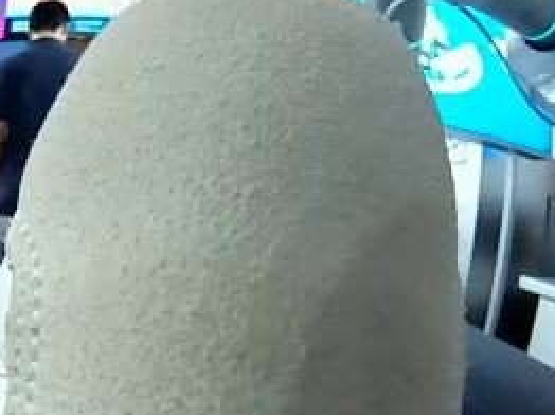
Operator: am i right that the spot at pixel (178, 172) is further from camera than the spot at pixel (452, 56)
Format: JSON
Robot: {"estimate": false}
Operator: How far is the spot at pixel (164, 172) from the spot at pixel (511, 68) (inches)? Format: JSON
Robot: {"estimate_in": 27.9}
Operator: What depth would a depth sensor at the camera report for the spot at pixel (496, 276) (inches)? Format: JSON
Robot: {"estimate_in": 73.0}
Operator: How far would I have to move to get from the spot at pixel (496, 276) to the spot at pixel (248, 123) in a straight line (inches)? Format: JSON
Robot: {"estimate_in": 82.2}
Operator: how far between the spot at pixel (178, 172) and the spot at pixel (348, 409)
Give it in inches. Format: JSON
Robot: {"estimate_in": 1.3}
